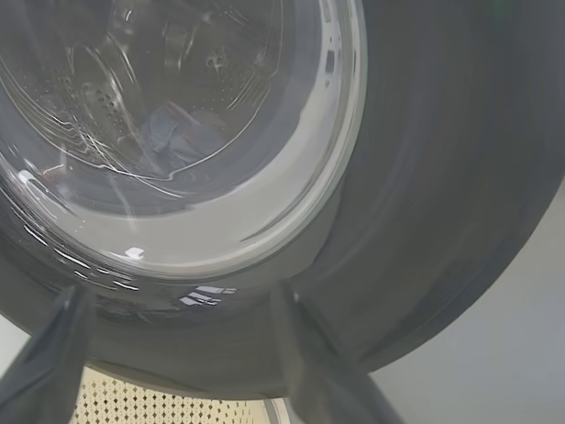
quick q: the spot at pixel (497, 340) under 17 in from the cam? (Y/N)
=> N
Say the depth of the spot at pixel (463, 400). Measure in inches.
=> 27 in
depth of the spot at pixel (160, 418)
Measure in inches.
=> 21 in
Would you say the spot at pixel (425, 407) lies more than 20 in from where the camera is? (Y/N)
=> Y
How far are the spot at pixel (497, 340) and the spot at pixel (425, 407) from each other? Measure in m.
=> 0.23 m
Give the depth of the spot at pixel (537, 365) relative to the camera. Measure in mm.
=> 781 mm
